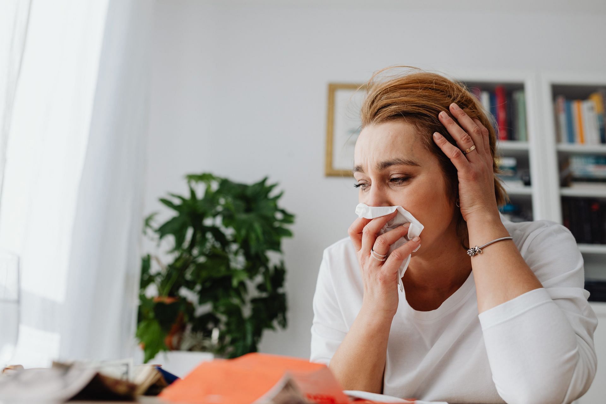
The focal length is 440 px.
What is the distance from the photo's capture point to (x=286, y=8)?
294 cm

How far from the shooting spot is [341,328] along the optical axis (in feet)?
3.62

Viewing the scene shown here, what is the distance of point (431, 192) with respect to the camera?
0.99 meters

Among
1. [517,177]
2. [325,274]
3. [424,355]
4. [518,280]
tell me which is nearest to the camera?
[518,280]

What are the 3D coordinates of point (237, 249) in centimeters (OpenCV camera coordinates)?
(-34, 25, 228)

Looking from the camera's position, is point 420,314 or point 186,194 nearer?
point 420,314

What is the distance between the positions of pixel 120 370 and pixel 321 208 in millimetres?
2233

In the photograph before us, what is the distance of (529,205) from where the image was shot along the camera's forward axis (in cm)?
254

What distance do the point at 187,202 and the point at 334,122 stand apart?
108cm

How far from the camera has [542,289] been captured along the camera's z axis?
787mm

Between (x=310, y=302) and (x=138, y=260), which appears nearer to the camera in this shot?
(x=138, y=260)

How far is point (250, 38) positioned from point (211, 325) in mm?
1853

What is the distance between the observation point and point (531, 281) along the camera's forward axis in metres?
0.80

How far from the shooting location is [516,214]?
8.04 feet

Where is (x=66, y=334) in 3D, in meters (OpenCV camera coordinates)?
(-0.82, 0.46, 1.52)

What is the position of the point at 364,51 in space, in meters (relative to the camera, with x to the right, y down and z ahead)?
(0.40, -0.98, 2.87)

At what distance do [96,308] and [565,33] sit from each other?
312cm

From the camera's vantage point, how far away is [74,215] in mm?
1564

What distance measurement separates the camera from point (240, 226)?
2133 millimetres

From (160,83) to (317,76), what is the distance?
1029 millimetres

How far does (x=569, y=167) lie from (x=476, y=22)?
113 centimetres

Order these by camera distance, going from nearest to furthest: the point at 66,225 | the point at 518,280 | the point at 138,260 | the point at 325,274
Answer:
the point at 518,280 < the point at 325,274 < the point at 66,225 < the point at 138,260

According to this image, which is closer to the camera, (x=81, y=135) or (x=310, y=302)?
(x=81, y=135)
